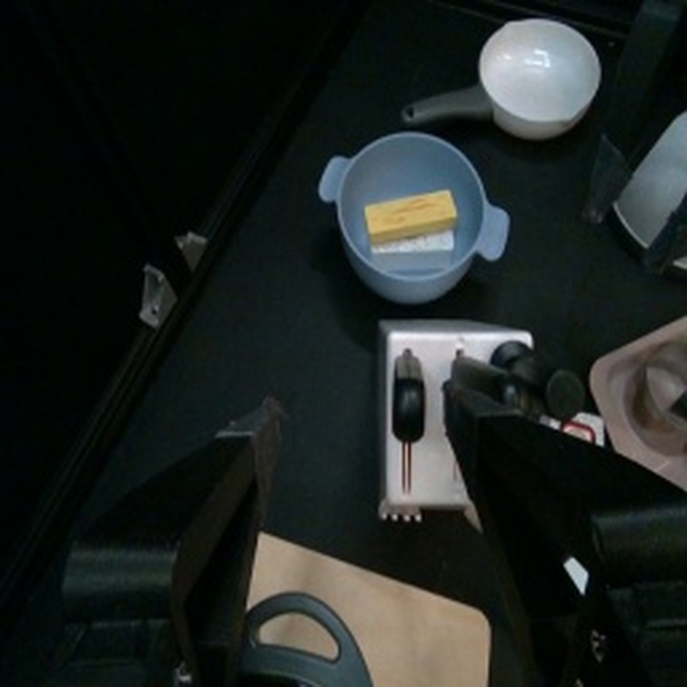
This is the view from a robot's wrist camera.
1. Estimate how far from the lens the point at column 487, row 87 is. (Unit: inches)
Approximately 16.7 inches.
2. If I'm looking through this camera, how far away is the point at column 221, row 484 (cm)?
About 9.4 centimeters.
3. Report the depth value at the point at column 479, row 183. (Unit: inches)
I'd say 13.4 inches.
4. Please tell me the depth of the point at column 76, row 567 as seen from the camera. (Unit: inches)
It's roughly 2.8 inches from the lens.
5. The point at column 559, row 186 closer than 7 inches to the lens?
No.
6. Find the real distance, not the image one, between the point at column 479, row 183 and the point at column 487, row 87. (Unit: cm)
Estimated: 13.6 centimeters.
